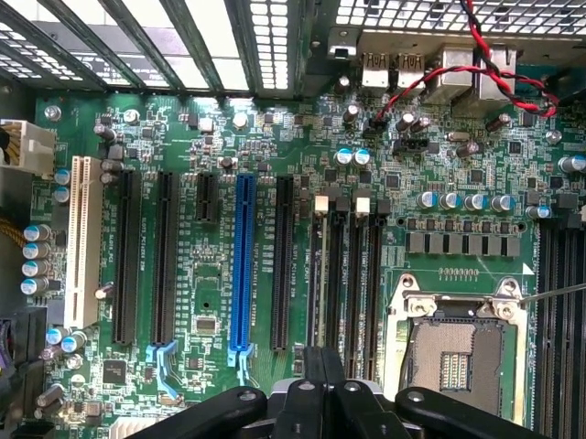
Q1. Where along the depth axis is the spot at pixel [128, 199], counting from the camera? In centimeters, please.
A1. 18 cm

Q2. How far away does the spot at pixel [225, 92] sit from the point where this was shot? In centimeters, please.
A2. 19 cm

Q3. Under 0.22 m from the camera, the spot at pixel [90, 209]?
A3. yes

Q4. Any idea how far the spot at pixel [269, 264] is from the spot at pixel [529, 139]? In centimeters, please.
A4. 16 cm

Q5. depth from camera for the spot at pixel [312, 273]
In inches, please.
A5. 8 in

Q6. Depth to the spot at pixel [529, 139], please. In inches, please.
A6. 8 in

